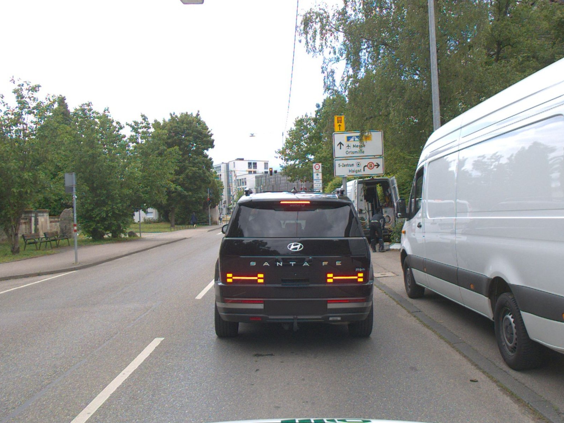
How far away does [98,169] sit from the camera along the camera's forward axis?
104 feet

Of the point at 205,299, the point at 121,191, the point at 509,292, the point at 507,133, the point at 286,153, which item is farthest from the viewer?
the point at 286,153

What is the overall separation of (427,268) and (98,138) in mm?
27943

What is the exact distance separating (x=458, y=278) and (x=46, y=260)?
1768cm

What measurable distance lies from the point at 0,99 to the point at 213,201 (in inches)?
2039

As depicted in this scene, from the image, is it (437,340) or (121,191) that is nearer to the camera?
(437,340)

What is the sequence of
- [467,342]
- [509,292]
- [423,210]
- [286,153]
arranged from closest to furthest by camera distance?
[509,292], [467,342], [423,210], [286,153]

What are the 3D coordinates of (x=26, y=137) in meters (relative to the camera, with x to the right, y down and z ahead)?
(-9.86, -2.73, 22.24)

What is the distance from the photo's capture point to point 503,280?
18.7 ft

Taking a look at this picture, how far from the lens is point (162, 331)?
7.26 meters

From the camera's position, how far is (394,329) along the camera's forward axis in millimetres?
7310

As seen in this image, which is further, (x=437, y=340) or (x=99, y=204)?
(x=99, y=204)

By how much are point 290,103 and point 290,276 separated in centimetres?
2084

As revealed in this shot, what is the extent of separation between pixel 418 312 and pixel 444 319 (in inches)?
26.9

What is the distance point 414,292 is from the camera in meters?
9.48

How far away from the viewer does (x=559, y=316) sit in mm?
4434

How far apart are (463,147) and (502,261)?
1775mm

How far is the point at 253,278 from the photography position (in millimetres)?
6113

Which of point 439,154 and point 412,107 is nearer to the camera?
point 439,154

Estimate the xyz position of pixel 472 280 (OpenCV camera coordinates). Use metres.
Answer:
(2.17, 0.75, 6.43)

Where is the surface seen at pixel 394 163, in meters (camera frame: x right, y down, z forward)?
(4.83, -1.98, 24.39)

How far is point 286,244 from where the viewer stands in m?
6.00

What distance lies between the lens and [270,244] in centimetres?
602
